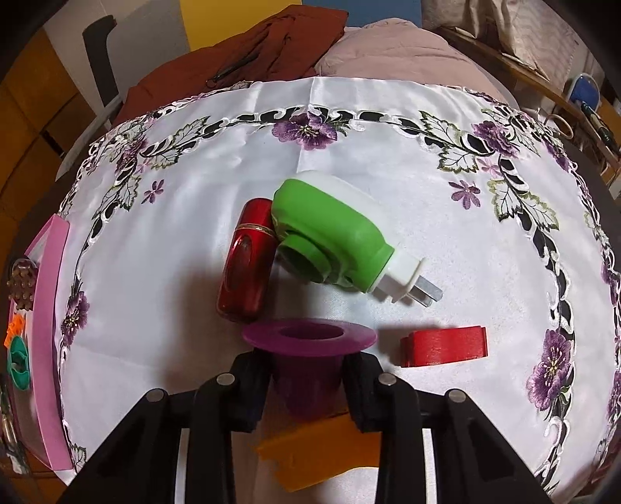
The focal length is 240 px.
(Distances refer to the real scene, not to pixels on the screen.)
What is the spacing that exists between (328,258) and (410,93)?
258mm

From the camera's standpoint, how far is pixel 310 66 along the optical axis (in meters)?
0.34

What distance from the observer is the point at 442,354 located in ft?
0.28

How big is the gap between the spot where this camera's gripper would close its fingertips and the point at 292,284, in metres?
0.03

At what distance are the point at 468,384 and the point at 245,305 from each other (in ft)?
0.43

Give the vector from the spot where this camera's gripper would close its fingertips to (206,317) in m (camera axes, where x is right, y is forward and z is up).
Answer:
(-0.060, 0.002, 0.009)

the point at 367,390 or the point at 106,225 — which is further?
the point at 106,225

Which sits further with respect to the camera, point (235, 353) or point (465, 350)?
point (235, 353)

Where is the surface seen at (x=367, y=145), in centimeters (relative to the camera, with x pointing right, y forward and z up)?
(5.1, 17.2, 10.3)

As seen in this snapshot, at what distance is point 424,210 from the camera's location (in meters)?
0.14

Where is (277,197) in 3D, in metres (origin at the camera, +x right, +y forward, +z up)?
(-0.013, 0.105, 0.033)

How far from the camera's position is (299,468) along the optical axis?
7.5 cm

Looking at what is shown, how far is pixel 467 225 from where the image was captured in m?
0.14

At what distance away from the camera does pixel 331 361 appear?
0.293 feet

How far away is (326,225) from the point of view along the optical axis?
96mm

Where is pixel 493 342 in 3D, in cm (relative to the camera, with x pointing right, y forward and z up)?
(11.4, 10.6, -4.3)

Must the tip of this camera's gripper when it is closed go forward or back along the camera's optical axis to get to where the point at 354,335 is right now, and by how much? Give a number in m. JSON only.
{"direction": "back", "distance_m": 0.035}

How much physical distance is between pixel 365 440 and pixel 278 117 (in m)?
0.26

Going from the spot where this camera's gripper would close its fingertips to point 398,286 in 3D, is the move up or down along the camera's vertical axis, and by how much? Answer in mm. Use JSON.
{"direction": "up", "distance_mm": 30}

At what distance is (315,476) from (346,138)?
225 millimetres

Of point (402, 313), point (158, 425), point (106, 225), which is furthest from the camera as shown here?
point (106, 225)

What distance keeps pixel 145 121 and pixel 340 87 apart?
0.959 ft

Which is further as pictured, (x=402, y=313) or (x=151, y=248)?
(x=151, y=248)

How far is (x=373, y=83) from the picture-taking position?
218 mm

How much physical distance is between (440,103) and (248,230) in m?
0.27

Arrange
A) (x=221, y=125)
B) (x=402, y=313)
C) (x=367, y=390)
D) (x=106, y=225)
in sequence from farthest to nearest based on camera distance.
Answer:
1. (x=221, y=125)
2. (x=106, y=225)
3. (x=402, y=313)
4. (x=367, y=390)

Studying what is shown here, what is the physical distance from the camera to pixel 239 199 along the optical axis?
0.532 feet
